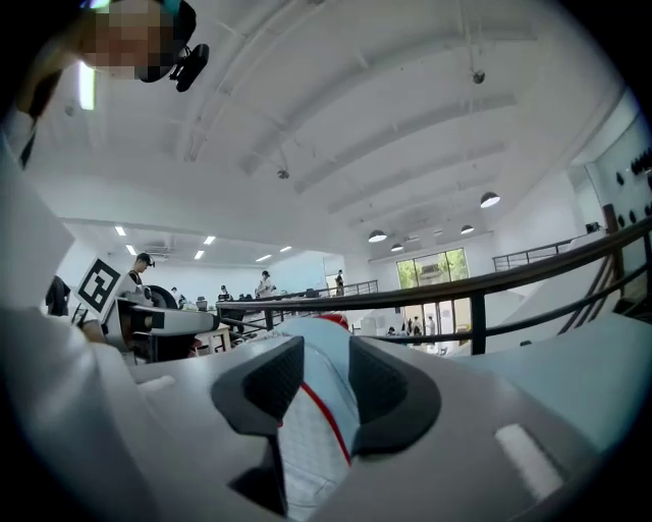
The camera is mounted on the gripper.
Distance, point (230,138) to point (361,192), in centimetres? Roughly 385.3 centimetres in a straight line.
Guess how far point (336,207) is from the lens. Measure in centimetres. 525.5 centimetres, roughly.
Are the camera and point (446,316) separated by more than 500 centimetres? yes
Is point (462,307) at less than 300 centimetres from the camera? no
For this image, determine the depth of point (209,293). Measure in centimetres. It's about 603.3 centimetres away.
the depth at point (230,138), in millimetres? It's about 2076 millimetres away.
